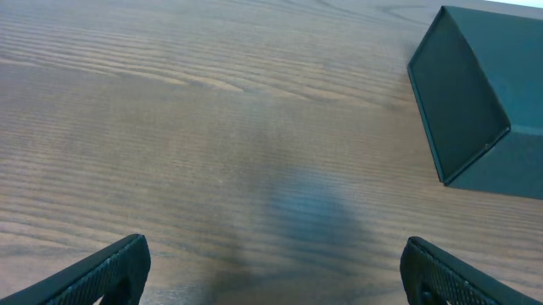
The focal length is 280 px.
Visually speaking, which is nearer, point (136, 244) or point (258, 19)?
point (136, 244)

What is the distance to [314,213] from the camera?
0.223m

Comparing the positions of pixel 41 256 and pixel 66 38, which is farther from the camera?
pixel 66 38

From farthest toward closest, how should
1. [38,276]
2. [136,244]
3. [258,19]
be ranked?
1. [258,19]
2. [38,276]
3. [136,244]

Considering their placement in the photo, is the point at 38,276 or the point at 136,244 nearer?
the point at 136,244

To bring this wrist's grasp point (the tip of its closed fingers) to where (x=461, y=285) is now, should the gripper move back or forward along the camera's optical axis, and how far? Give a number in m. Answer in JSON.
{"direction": "back", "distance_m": 0.030}

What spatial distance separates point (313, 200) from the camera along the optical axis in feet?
0.755

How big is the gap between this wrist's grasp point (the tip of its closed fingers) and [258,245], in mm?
114

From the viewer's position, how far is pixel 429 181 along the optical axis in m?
0.254

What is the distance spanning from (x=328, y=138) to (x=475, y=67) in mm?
138

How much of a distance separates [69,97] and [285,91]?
0.218m

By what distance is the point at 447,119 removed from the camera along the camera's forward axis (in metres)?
0.261

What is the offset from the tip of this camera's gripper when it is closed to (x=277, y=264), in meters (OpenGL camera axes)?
(0.004, -0.046, -0.101)

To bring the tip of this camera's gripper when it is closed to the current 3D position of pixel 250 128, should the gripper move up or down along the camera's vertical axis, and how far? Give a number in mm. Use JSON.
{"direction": "up", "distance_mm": 58}

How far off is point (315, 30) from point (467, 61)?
0.209 metres

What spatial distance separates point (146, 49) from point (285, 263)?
290mm

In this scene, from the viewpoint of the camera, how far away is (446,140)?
258 millimetres

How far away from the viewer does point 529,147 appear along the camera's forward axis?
201 millimetres

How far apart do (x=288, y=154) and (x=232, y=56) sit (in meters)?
0.158

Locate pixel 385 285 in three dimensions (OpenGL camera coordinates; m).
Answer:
(0.080, -0.095, -0.196)

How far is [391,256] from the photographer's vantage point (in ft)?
0.685

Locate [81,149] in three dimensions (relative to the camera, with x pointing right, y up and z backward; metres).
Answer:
(-0.166, 0.003, -0.236)

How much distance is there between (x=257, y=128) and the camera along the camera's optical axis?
0.889ft

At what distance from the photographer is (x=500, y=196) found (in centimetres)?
25.3

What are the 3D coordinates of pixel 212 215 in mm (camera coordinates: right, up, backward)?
(-47, -49, -213)

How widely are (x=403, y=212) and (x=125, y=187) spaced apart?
230 millimetres

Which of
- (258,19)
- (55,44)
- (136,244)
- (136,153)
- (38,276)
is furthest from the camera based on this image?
(258,19)
